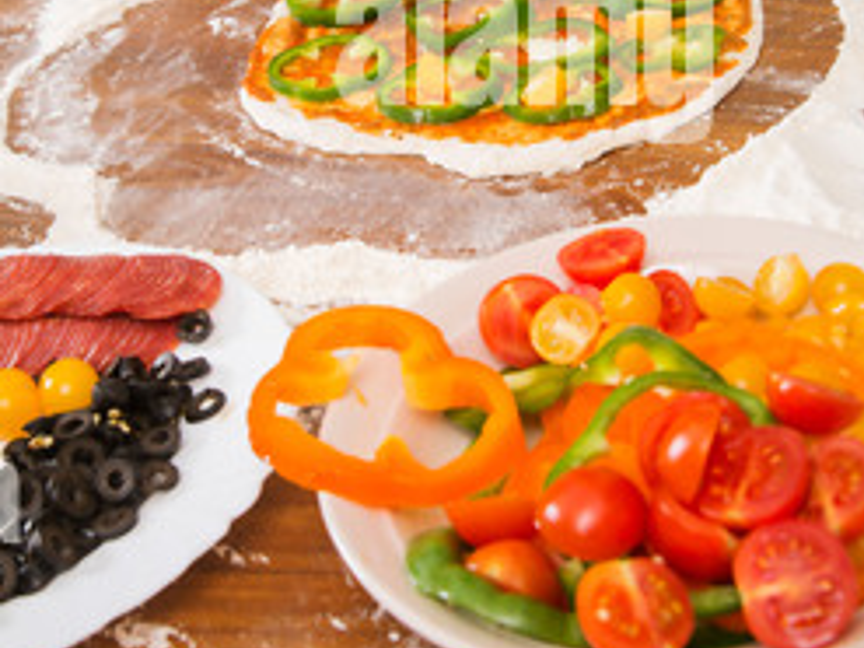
camera distance the pizza base with toppings at pixel column 505, row 54 minus the sliced orange bell pepper at pixel column 421, row 390: 31.4 centimetres
depth order point column 75, row 316 vs point column 617, row 453 - farther: Point column 75, row 316
greater camera distance (point column 225, row 639, point column 306, row 215): Point column 306, row 215
